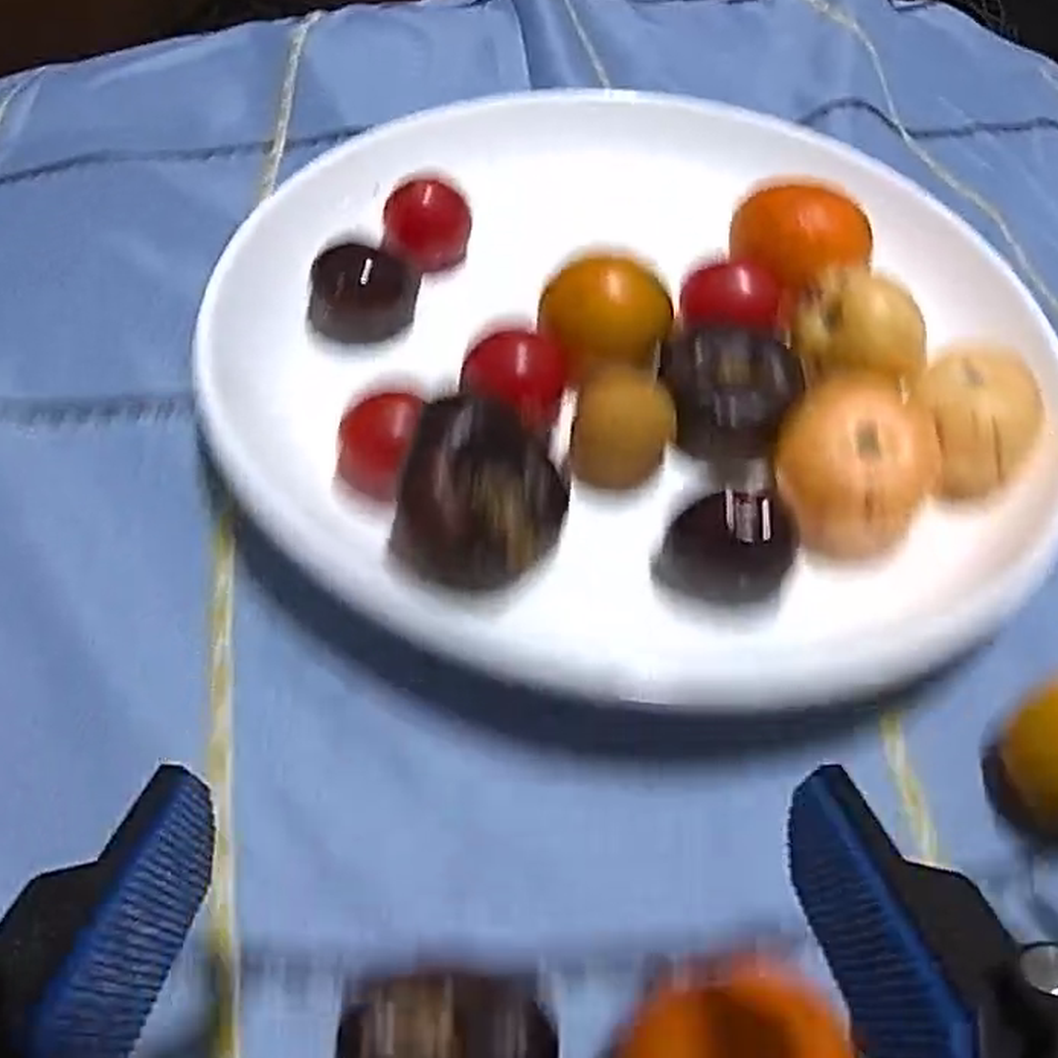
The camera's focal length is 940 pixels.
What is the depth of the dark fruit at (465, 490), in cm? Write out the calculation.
Real size ≈ 3.9 cm
Opposite edges: (403, 470), (562, 523)
Size in the image = √((562 - 403)² + (523 - 470)²) = 168 px
Distance = focal length · real size / size in the image = 940 · 3.9 / 168 = 21.8 cm
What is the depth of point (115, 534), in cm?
24.0
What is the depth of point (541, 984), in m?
0.174
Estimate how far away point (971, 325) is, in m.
0.277
